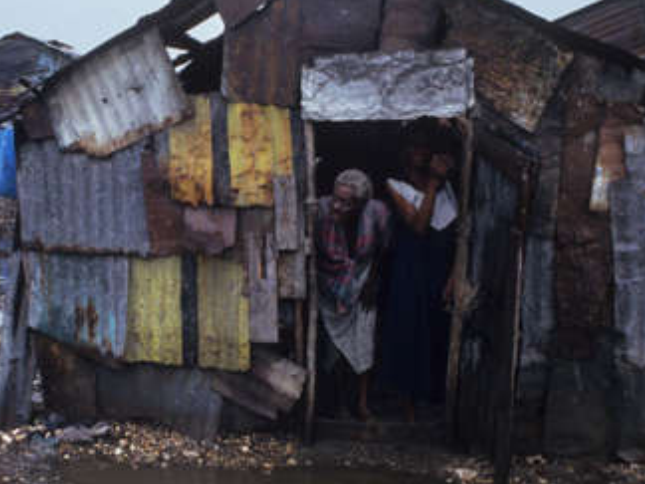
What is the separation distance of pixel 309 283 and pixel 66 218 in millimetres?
1835

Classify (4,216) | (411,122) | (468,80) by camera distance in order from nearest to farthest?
(468,80)
(411,122)
(4,216)

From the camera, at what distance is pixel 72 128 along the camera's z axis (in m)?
5.90

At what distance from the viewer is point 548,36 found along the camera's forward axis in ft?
18.1

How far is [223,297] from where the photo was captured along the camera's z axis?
19.3 feet

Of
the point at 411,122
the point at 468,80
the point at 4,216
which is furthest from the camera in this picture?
the point at 4,216

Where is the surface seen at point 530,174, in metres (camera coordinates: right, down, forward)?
(1.12, -0.37, 4.94)

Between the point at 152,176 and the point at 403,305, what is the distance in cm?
210

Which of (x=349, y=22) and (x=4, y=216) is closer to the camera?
(x=349, y=22)

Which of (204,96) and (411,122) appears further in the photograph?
(411,122)

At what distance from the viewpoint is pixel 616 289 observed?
5.73m

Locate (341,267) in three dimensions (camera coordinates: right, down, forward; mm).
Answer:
(118, 181, 5978)

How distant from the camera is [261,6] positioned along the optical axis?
560 centimetres

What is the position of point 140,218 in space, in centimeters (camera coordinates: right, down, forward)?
(-128, -17, 587)

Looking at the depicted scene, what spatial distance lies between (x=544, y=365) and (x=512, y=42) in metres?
2.07

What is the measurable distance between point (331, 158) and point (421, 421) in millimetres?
2449

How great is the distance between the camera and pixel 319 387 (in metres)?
6.79

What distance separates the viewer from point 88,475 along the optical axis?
5.44 meters

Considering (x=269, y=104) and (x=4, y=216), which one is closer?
(x=269, y=104)

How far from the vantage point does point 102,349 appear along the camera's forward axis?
6061 mm

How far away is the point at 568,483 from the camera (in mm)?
5646

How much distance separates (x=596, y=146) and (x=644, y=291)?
3.21 feet

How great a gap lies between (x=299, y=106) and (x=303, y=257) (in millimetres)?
1010
